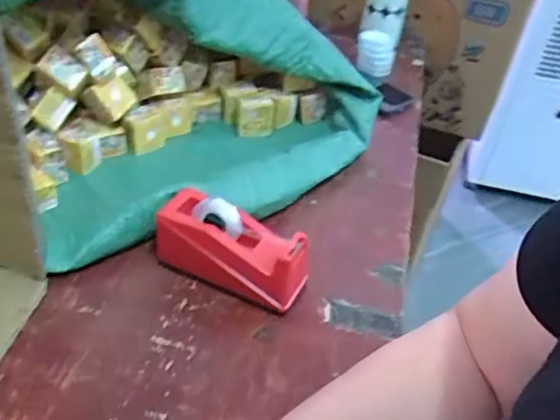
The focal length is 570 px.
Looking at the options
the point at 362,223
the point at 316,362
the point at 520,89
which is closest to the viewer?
the point at 316,362

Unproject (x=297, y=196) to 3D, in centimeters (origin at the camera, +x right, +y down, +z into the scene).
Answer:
(2.0, -1.5, 66.8)

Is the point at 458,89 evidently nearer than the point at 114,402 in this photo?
No

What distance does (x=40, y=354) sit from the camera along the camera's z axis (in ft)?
1.568

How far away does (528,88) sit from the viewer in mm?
1511

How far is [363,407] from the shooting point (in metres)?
0.348

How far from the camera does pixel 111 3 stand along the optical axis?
2.261 ft

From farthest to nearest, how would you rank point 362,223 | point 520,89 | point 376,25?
1. point 520,89
2. point 376,25
3. point 362,223

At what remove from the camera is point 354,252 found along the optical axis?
0.620 metres

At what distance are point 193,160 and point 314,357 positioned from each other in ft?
1.144

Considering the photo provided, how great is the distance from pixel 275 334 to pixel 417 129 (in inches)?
17.92

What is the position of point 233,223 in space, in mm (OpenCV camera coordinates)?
(-44, 13, 534)

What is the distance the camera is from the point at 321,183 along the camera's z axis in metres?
0.697

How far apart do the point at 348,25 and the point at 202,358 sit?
0.846m

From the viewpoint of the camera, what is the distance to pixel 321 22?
1088 mm

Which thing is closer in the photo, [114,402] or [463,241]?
[114,402]

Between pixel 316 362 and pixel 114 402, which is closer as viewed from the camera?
pixel 114 402

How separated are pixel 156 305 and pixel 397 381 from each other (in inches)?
10.26

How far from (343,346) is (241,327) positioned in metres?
0.095

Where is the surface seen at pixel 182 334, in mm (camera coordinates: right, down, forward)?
(-88, 113, 507)

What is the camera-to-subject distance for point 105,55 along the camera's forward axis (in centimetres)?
70.0

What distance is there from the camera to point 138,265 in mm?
574

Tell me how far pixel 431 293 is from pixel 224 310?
1.079 meters
